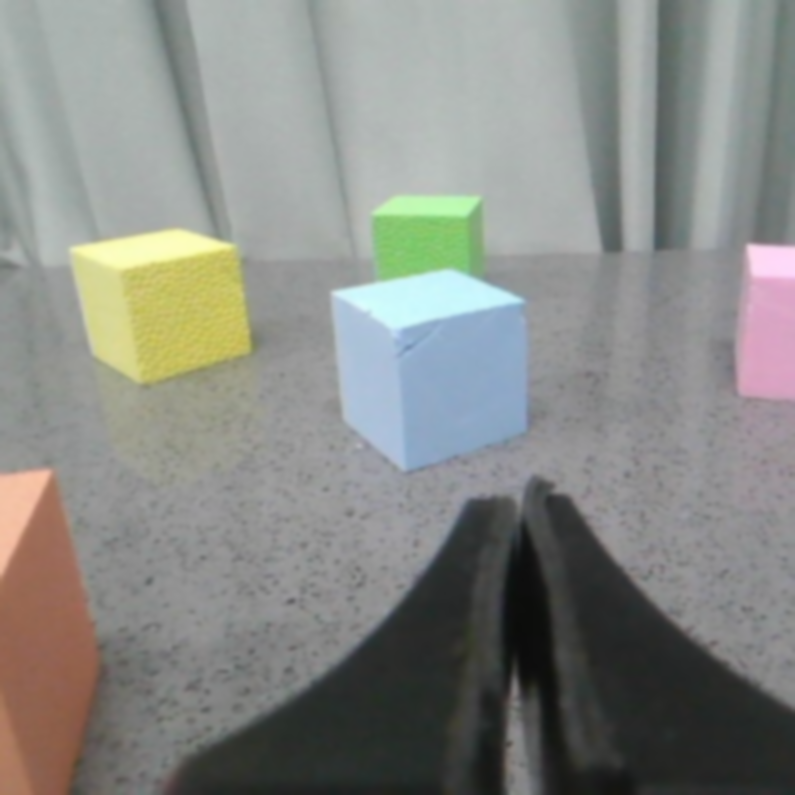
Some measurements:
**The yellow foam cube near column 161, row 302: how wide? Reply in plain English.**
Measured across, the yellow foam cube near column 161, row 302 comes to 0.085m.

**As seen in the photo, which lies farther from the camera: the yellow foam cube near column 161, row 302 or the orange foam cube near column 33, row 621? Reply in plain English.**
Between the orange foam cube near column 33, row 621 and the yellow foam cube near column 161, row 302, the one that lies farther from the camera is the yellow foam cube.

